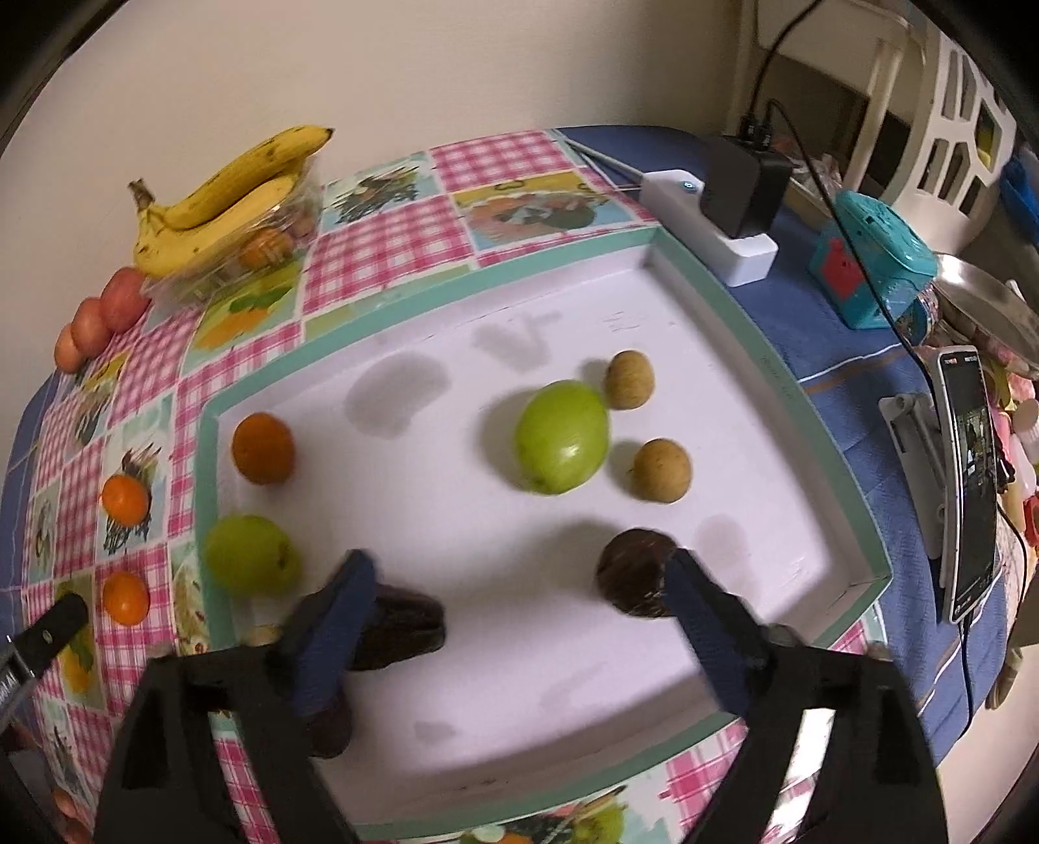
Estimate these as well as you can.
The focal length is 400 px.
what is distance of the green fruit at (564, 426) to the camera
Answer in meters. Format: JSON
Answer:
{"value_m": 0.15}
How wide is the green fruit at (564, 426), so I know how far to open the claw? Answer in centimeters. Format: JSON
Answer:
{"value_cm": 4}
